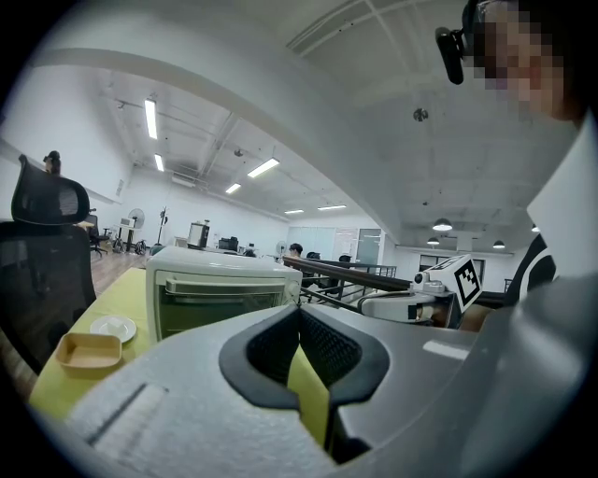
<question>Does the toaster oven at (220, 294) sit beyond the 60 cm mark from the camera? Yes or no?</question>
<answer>No.</answer>
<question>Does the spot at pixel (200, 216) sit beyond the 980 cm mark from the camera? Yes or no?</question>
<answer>No.</answer>
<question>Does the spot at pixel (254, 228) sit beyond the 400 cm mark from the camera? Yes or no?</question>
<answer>Yes.</answer>
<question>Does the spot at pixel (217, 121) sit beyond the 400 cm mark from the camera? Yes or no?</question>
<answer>No.</answer>
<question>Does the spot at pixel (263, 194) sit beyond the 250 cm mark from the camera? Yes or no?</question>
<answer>Yes.</answer>
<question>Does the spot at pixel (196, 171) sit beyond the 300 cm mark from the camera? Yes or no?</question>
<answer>Yes.</answer>
